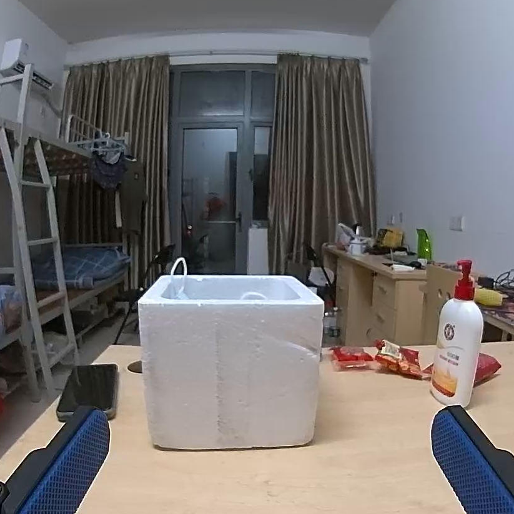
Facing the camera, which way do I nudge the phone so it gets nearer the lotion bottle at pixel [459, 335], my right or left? left
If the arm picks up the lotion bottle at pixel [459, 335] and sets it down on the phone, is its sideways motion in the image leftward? yes
